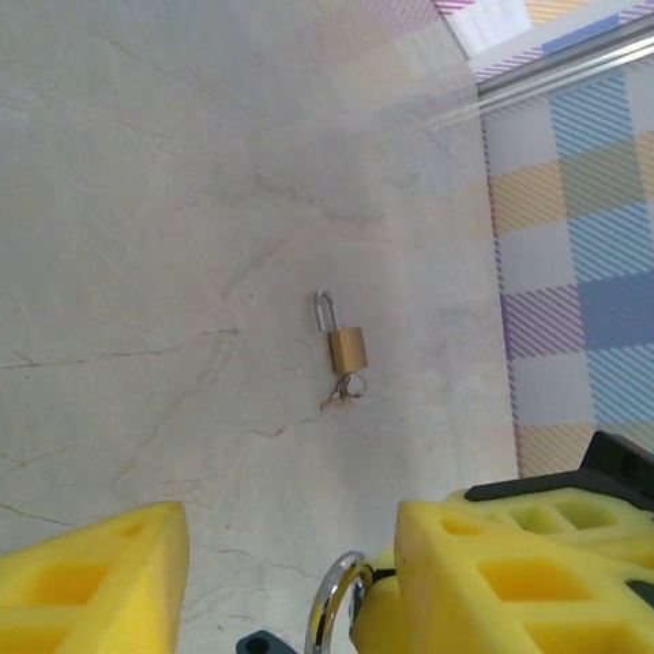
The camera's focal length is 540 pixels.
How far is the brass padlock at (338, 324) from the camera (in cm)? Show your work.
True size ~ 5.0 cm
Endpoints: (325, 290), (356, 371)
Size in pixels = sqrt((356 - 325)**2 + (371 - 290)**2) = 87 px
Depth = focal length * true size / size in pixels = 540 * 5.0 / 87 = 31.0 cm
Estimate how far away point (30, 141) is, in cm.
17.1
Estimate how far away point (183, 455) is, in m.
0.205
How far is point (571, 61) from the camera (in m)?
0.693
